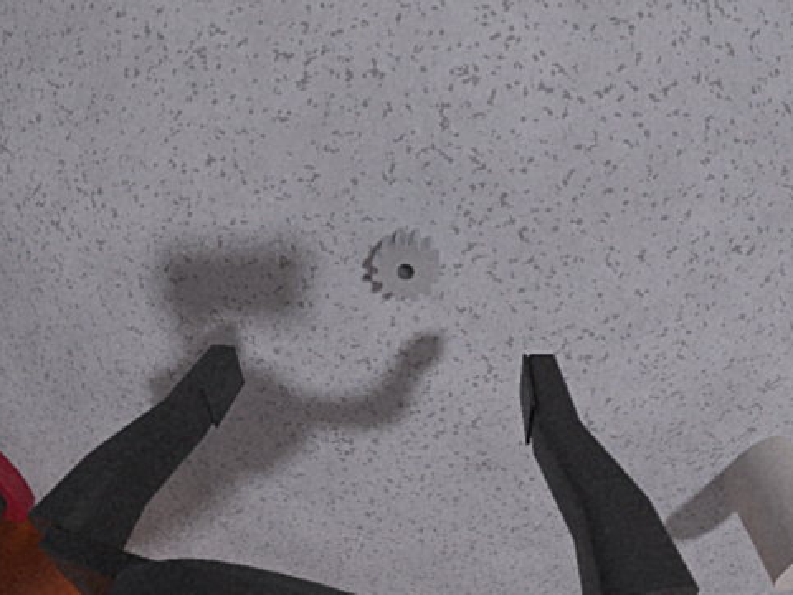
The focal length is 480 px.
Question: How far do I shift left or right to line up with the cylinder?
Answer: Close to 19.1 centimeters right.

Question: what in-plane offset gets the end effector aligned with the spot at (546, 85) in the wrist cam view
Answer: Jog 5.1 centimeters right and 7.0 centimeters up.

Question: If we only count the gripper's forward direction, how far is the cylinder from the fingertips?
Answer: The cylinder is 2.1 centimeters ahead.

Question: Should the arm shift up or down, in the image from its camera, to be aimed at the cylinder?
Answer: That's a move down.

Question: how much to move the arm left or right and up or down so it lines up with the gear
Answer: Slide 0.4 centimeters right and 1.3 centimeters up.

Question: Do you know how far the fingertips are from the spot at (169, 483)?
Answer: About 21.1 centimeters.

